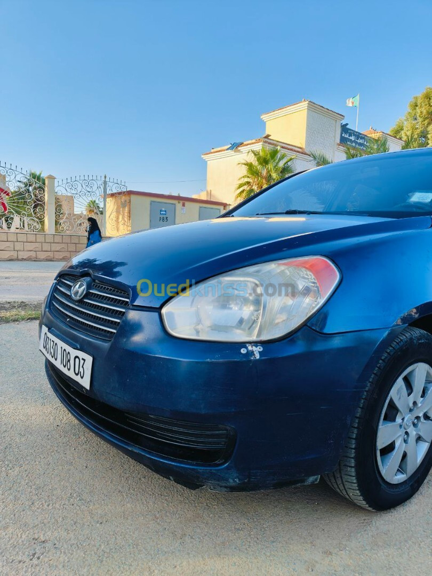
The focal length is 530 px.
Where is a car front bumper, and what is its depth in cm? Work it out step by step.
Position in the image: (231, 396)
Edge pixels: (49, 379), (354, 408)
Size in the image = sqrt((354 - 49)^2 + (408 - 379)^2) = 306 px
Actual size: about 95.9 cm
Depth = focal length * actual size / size in the image = 530 * 95.9 / 306 = 166.1 cm
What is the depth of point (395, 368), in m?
1.790
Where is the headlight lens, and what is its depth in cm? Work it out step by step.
Position in the image: (253, 301)
Edge pixels: (165, 325), (340, 276)
Size in the image = sqrt((340 - 165)^2 + (325 - 276)^2) = 182 px
Actual size: about 57.7 cm
Depth = focal length * actual size / size in the image = 530 * 57.7 / 182 = 168.0 cm
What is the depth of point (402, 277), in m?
1.827
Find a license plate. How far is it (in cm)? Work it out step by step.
Position in the image: (66, 358)
Edge pixels: (40, 335), (89, 378)
Size in the image = sqrt((89 - 40)^2 + (378 - 335)^2) = 65 px
Actual size: about 24.4 cm
Depth = focal length * actual size / size in the image = 530 * 24.4 / 65 = 199.0 cm
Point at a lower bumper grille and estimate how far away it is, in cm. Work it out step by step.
Position in the image: (150, 428)
Edge pixels: (51, 383), (229, 455)
Size in the image = sqrt((229 - 51)^2 + (455 - 383)^2) = 192 px
Actual size: about 63.4 cm
Depth = focal length * actual size / size in the image = 530 * 63.4 / 192 = 175.0 cm
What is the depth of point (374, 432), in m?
1.777
